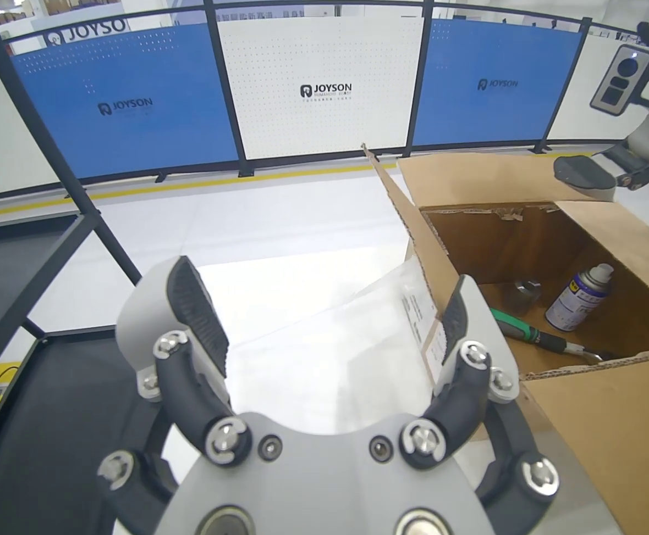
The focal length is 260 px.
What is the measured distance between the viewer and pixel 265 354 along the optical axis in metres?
0.376

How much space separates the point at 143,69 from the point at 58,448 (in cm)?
221.2

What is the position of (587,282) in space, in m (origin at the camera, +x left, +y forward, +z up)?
(-0.340, 0.318, -0.019)

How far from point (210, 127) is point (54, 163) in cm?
191.8

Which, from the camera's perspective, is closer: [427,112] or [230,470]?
[230,470]

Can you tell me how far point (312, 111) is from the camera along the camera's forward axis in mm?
2089

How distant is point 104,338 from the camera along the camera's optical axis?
2.222 ft

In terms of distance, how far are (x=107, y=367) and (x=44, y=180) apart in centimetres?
234.0

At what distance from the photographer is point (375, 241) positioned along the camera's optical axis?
1598mm

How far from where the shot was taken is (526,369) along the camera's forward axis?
33.5cm

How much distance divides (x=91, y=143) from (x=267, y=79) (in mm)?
1436

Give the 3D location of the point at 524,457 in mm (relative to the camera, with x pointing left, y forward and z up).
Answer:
(-51, 63, -49)

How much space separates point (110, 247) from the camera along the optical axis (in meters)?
0.516

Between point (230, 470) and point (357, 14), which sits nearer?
point (230, 470)

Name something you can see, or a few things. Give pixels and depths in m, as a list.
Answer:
- screwdriver (534,335): 0.353 m
- blue-and-white spray can (579,297): 0.328 m

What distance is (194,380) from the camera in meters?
0.069

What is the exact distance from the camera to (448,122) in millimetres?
2354

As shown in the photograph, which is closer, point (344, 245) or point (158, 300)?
point (158, 300)
